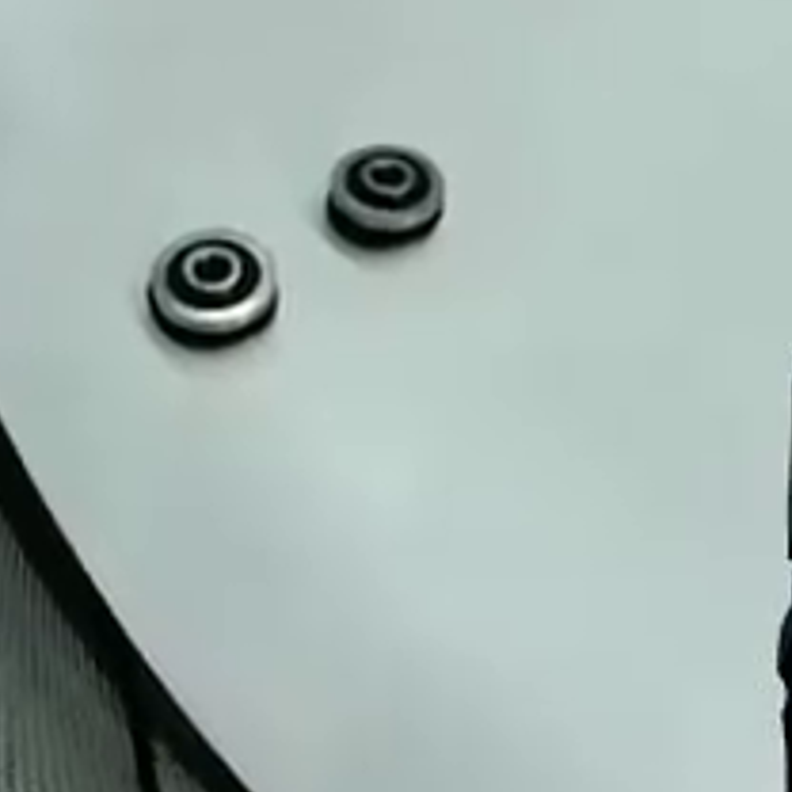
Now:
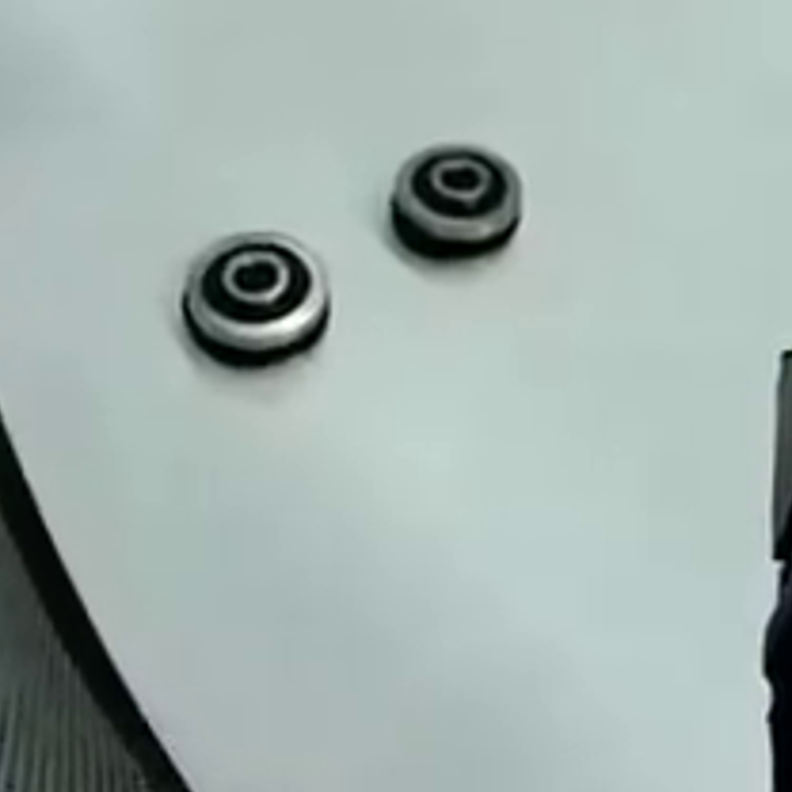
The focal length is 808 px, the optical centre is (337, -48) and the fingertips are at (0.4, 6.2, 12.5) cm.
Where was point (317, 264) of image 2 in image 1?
[266, 257]
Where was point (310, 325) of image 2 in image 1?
[260, 311]
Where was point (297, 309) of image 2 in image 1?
[249, 297]
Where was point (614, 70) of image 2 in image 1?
[533, 73]
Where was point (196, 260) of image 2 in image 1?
[158, 255]
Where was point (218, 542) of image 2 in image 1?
[195, 507]
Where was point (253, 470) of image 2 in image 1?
[221, 447]
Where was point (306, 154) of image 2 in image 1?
[242, 156]
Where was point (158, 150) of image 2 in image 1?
[112, 156]
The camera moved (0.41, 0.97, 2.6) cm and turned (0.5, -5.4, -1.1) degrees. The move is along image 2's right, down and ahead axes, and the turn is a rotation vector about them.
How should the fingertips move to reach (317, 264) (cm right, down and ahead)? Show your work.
Match in image 1: (266, 257)
Lens distortion: too large to triangulate
Depth ~ 22.6 cm
Right of the camera ~ -0.6 cm
Down from the camera ~ 9.2 cm
From the fingertips = (right, down, depth) - fingertips = (-0.6, 9.2, 22.6) - (0.4, 6.2, 12.5) = (-1.0, 3.0, 10.1) cm
Between the fingers? no
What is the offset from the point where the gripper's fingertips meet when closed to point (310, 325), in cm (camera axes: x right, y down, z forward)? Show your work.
Match in image 1: (260, 311)
Lens distortion: too large to triangulate
Depth ~ 20.8 cm
Right of the camera ~ -0.7 cm
Down from the camera ~ 10.4 cm
From the fingertips = (right, down, depth) - fingertips = (-0.7, 10.4, 20.8) - (0.4, 6.2, 12.5) = (-1.1, 4.2, 8.3) cm
Between the fingers? no
